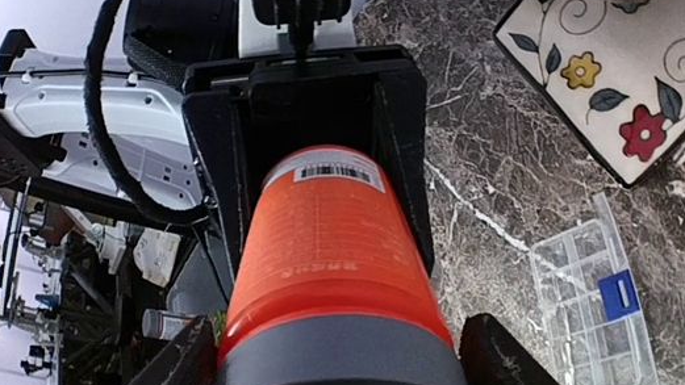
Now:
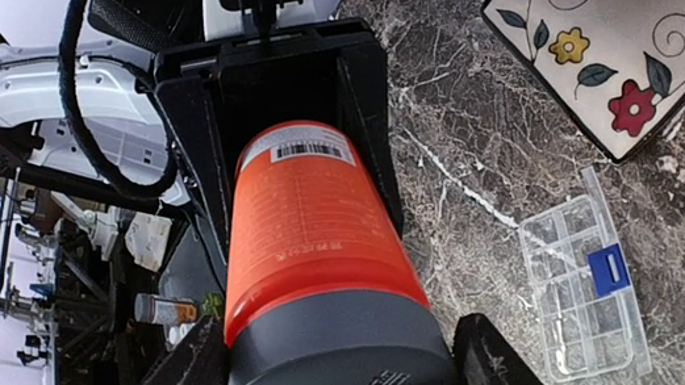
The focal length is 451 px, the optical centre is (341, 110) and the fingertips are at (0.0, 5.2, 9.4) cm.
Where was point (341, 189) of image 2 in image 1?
[364, 212]
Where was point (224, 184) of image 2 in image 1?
[243, 204]
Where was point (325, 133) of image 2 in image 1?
[355, 158]
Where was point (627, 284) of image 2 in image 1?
[637, 309]
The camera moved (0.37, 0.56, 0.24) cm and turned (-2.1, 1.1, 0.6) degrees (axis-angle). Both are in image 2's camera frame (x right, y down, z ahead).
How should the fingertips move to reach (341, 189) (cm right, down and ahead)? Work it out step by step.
In image 1: (364, 212)
Lens distortion: too large to triangulate
Depth by eye ~ 12.4 cm
Right of the camera = (x - centre x) * depth / focal length = (341 - 341) * 12.4 / 451 = 0.0 cm
Down from the camera = (y - centre y) * depth / focal length = (189 - 110) * 12.4 / 451 = 2.2 cm
Offset = (right, down, depth) - fingertips = (0.0, 2.2, 12.4) - (0.0, 5.2, 9.4) = (0.0, -3.0, 3.0) cm
If I closed now, would that point be between the fingertips? no
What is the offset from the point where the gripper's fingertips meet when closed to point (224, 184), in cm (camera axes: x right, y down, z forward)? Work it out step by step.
In image 1: (243, 204)
Lens distortion: too large to triangulate
Depth by eye ~ 15.2 cm
Right of the camera ~ -4.1 cm
Down from the camera ~ 2.6 cm
Offset = (right, down, depth) - fingertips = (-4.1, 2.6, 15.2) - (0.0, 5.2, 9.4) = (-4.1, -2.6, 5.8) cm
If I closed now, would that point be between the fingertips? no
